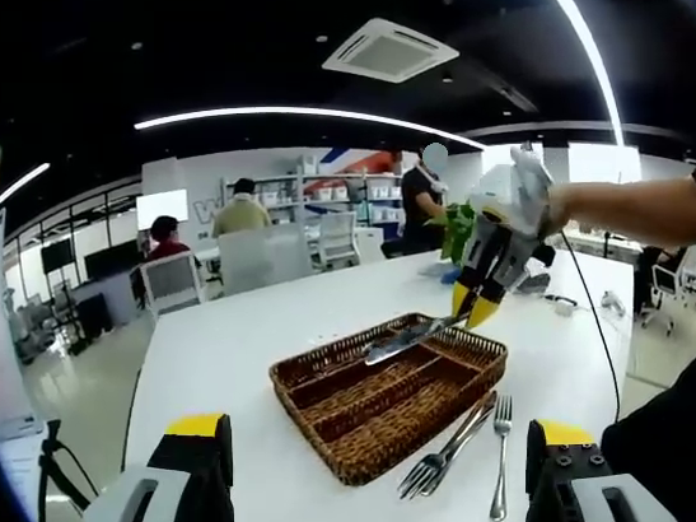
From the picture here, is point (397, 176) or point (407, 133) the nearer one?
point (407, 133)

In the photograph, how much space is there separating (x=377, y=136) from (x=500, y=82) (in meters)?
2.840

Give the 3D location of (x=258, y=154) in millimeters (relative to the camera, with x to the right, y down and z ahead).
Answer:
(-1611, -1896, 4343)

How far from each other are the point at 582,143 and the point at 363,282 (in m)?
5.088

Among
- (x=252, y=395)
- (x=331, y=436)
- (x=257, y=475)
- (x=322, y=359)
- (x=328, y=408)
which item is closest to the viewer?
(x=257, y=475)

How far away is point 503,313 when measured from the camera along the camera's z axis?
0.629m

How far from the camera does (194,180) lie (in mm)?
3832

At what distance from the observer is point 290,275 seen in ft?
4.341

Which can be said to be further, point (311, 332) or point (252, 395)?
point (311, 332)

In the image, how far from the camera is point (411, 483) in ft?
0.726

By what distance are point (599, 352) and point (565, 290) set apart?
445 mm

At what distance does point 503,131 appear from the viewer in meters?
4.033

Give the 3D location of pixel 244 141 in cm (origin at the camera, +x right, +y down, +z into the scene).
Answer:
(-178.9, -203.7, 403.2)

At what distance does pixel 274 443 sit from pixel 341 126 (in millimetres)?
4901

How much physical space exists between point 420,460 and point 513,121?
5.151 meters

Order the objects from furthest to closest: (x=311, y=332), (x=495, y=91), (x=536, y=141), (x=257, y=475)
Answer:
(x=536, y=141) > (x=495, y=91) > (x=311, y=332) > (x=257, y=475)

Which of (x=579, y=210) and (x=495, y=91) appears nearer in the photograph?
(x=579, y=210)

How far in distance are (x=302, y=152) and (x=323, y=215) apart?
8.334 feet

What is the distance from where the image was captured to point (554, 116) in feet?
9.752

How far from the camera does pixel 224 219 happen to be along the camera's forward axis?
217.9 centimetres

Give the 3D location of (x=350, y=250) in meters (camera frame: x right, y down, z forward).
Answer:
(0.027, -0.117, 2.949)

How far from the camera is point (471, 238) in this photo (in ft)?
0.933

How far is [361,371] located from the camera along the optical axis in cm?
42.6
